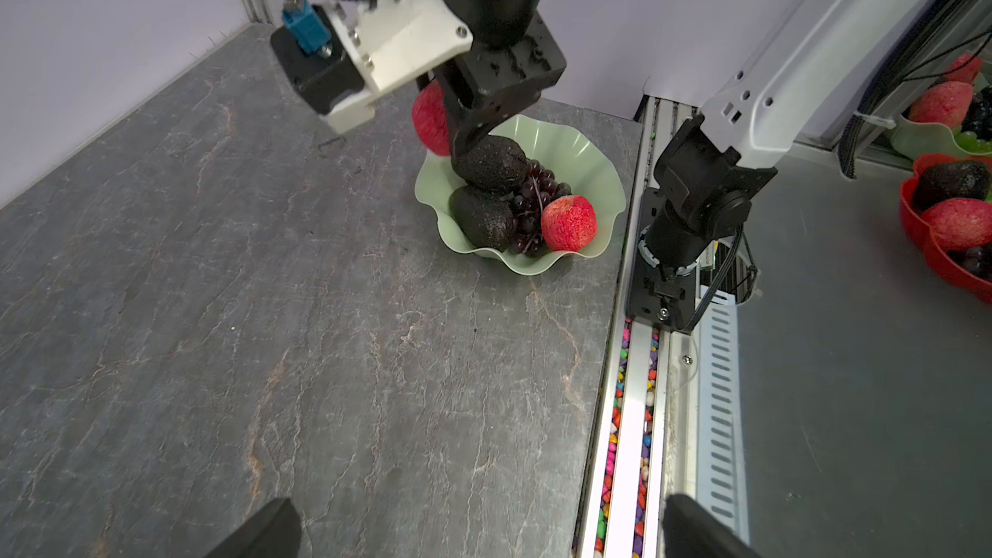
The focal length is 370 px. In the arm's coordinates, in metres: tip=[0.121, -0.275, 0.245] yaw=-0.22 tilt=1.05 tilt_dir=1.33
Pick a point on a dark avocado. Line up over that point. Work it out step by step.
Dark avocado: pixel (483, 215)
Where the gripper would land: (459, 557)
Gap right in the image ≈ 0.022 m
Gap up in the image ≈ 0.277 m
Image right, in the arm's axes = (cos(yaw), sin(yaw)) = (cos(-0.22), sin(-0.22)) = (0.976, -0.218)
Image up, in the arm's axes = (-sin(yaw), cos(yaw)) = (0.218, 0.976)
Move = gap right × image right + gap up × image up = 0.022 × (0.976, -0.218) + 0.277 × (0.218, 0.976) = (0.082, 0.266) m
New position = tip + move = (0.121, -0.275) + (0.082, 0.266) = (0.203, -0.009) m
Length of the move = √(0.082² + 0.266²) = 0.278 m
Lined up to begin with (within 0.02 m)? 0.278 ≥ 0.02, so no
